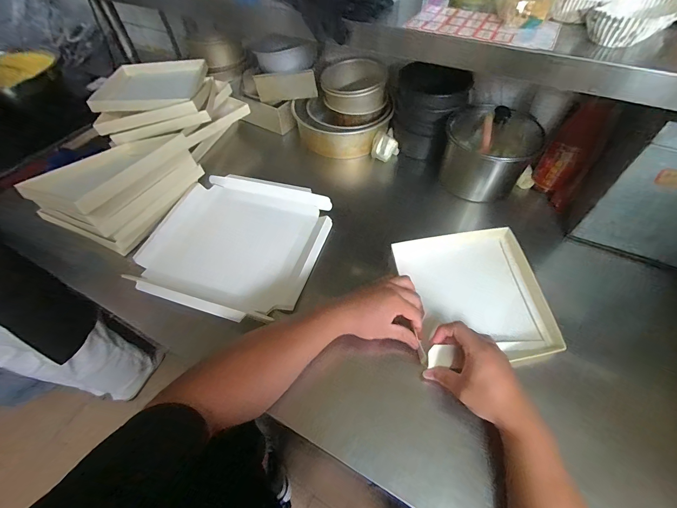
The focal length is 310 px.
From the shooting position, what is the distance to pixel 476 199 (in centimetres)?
70.1

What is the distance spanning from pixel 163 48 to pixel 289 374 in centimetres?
128.2

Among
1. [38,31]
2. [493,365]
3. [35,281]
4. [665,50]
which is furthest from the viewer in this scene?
[38,31]

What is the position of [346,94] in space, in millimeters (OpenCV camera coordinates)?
(20, -386, 752)

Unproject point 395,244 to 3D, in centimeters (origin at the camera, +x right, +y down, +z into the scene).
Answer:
(10.6, -1.8, 58.2)

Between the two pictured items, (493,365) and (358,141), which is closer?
(493,365)

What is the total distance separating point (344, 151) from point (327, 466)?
3.311 ft

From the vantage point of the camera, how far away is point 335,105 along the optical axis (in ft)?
2.492

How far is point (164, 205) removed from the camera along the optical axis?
619mm

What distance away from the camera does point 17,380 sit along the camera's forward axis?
3.748ft

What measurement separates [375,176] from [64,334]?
2.922ft

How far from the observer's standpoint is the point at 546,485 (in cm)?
33.7

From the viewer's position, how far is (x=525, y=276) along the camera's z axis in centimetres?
54.3

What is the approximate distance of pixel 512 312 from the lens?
518mm

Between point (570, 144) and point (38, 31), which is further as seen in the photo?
point (38, 31)

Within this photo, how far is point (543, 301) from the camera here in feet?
1.696

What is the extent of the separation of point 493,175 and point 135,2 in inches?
48.12

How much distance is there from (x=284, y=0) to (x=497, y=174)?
1.747 ft

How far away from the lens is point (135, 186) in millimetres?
538

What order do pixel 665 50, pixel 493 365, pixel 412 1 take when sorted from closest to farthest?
pixel 493 365 → pixel 665 50 → pixel 412 1

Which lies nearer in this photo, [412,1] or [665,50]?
[665,50]

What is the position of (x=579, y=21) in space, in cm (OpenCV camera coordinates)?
(34.6, -33.4, 44.7)

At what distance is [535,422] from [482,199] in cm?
46.7
